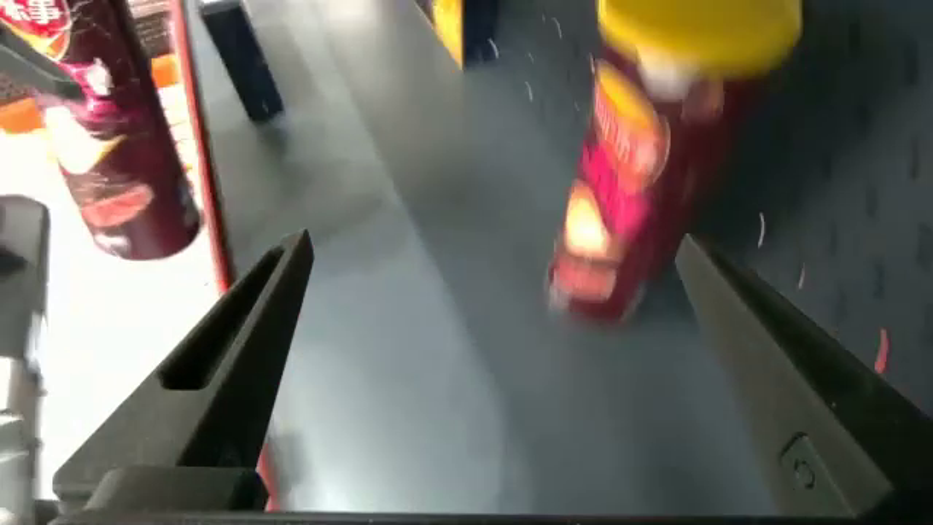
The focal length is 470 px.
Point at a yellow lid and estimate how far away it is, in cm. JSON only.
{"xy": [731, 37], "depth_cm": 17.0}
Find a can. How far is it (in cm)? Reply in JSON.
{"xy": [111, 143], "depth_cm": 24.6}
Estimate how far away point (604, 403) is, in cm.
31.2
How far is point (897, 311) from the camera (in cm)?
21.1
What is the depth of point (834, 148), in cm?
21.4
